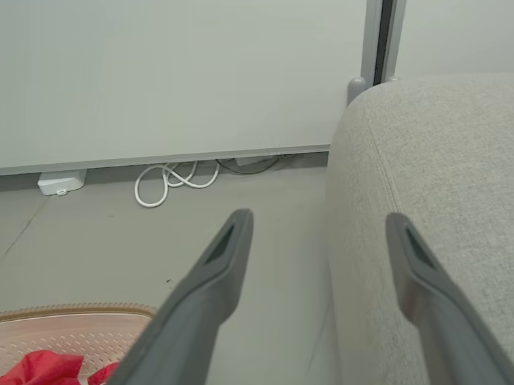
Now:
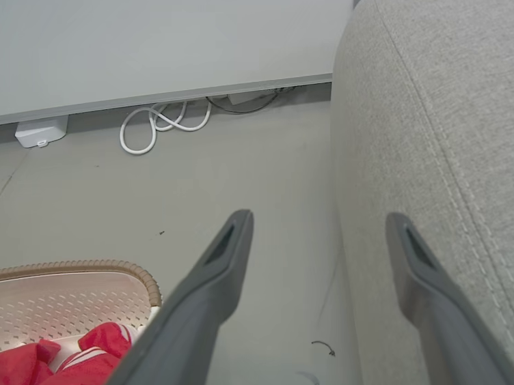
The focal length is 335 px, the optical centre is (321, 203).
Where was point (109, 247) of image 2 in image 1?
[118, 292]
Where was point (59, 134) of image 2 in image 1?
[78, 185]
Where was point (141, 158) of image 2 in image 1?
[153, 211]
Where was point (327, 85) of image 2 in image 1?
[324, 153]
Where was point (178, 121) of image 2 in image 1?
[189, 178]
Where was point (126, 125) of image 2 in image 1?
[141, 179]
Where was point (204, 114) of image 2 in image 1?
[212, 173]
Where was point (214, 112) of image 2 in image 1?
[221, 172]
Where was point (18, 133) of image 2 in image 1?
[41, 182]
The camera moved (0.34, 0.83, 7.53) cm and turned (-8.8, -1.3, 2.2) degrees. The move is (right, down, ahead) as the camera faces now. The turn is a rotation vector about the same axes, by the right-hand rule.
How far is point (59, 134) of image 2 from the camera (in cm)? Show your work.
Match in image 1: (78, 185)
Lens distortion: too large to triangulate
Estimated depth ≈ 73.0 cm
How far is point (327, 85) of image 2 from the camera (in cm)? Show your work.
Match in image 1: (324, 153)
Lens distortion: small
With the camera's turn undone = (324, 153) rotated by (8.8, 1.3, -2.2) degrees = (329, 98)
Parallax in y = 98 − 85 = 13 px
Pixels from centre = 98 − 203 = -105 px
Depth = (focal length × move down − pixels from centre × move ahead) / parallax = (335 × 0.83 − (-105) × 7.53) / 13 = (278.05 − (-790.65)) / 13 = 1068.7 / 13 = 82.2 cm
